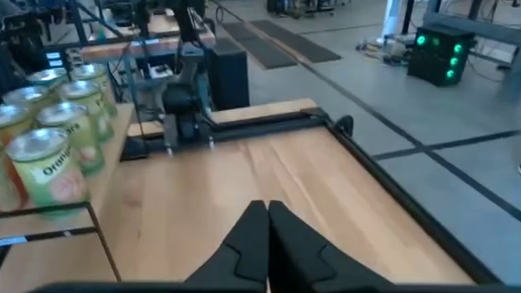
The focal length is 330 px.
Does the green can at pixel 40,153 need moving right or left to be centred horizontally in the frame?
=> right
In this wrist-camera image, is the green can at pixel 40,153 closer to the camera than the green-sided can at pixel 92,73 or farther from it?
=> closer
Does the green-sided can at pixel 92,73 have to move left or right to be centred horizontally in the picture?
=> right
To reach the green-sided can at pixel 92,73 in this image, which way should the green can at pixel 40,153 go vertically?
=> up
